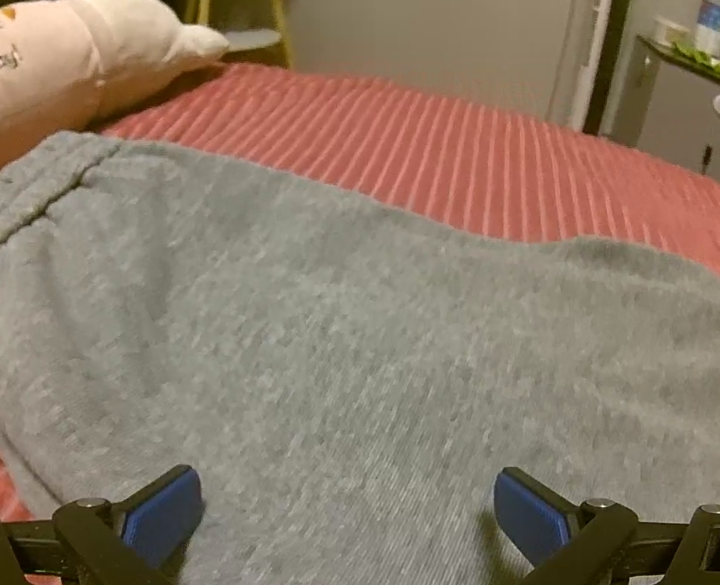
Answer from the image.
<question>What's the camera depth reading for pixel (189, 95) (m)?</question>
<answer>0.463m.</answer>
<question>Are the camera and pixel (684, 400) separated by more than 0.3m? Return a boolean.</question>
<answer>False</answer>
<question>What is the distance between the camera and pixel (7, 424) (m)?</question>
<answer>0.145m.</answer>
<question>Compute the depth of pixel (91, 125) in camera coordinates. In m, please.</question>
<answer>0.410m.</answer>
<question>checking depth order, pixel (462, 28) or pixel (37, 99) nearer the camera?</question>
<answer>Pixel (37, 99).</answer>
